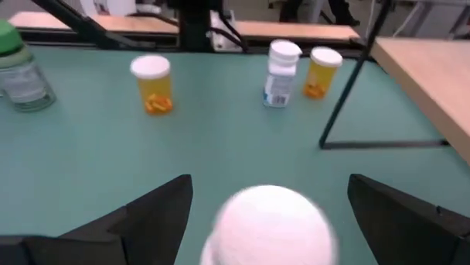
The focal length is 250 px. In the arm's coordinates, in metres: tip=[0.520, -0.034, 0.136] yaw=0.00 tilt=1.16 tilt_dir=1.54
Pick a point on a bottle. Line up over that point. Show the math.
Bottle: pixel (284, 53)
Where the gripper would land: (266, 198)
Offset right in the image ≈ 0.043 m
Offset up in the image ≈ 0.242 m
Image right, in the arm's axes = (cos(yaw), sin(yaw)) = (cos(0.00), sin(0.00)) = (1.000, 0.000)
Image up, in the arm's axes = (-sin(yaw), cos(yaw)) = (0.000, 1.000)
Move = offset right * image right + offset up * image up = 0.043 * (1.000, 0.000) + 0.242 * (0.000, 1.000) = (0.043, 0.242) m
Goal = tip + move = (0.520, -0.034) + (0.043, 0.242) = (0.563, 0.208) m
Distance to move = sqrt(0.043^2 + 0.242^2) = 0.246 m
Lined up before moving (within 0.02 m)? 0.246 >= 0.02, so no
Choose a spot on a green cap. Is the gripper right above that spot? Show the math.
Green cap: pixel (9, 42)
Where the gripper would land: (266, 198)
Offset right in the image ≈ -0.263 m
Offset up in the image ≈ 0.201 m
Image right, in the arm's axes = (cos(yaw), sin(yaw)) = (cos(0.00), sin(0.00)) = (1.000, 0.000)
Image up, in the arm's axes = (-sin(yaw), cos(yaw)) = (0.000, 1.000)
Move = offset right * image right + offset up * image up = -0.263 * (1.000, 0.000) + 0.201 * (0.000, 1.000) = (-0.263, 0.201) m
Goal = tip + move = (0.520, -0.034) + (-0.263, 0.201) = (0.257, 0.167) m
Distance to move = sqrt((-0.263)^2 + 0.201^2) = 0.331 m
Lined up (within 0.02 m)? 0.331 >= 0.02, so no
